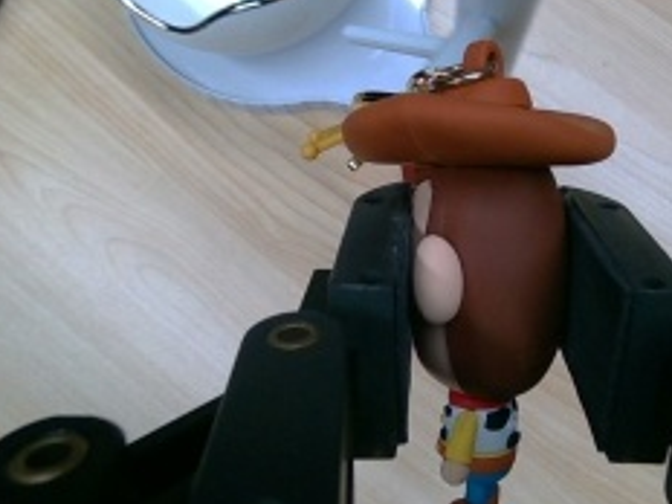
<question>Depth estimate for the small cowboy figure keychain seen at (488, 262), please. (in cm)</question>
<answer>About 8.8 cm.</answer>
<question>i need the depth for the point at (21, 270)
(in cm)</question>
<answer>About 35.8 cm.</answer>
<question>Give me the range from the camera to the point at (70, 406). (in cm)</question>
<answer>About 35.1 cm.</answer>
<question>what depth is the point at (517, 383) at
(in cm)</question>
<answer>About 9.1 cm.</answer>
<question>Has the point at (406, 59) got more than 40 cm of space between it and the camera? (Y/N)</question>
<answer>N.</answer>
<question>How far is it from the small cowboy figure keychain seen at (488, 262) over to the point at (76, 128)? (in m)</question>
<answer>About 0.320 m.</answer>
